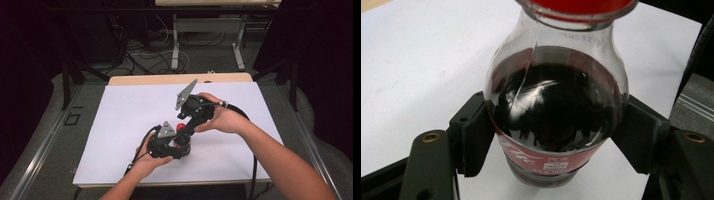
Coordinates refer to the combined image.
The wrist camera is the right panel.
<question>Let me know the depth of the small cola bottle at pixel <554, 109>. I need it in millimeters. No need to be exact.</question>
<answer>It's about 61 millimetres away.</answer>
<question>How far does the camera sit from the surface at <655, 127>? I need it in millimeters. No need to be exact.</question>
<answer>I'd say 64 millimetres.</answer>
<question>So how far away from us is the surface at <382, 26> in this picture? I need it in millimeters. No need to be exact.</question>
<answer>It's about 294 millimetres away.</answer>
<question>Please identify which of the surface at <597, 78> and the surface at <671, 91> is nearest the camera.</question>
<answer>That would be the surface at <597, 78>.</answer>
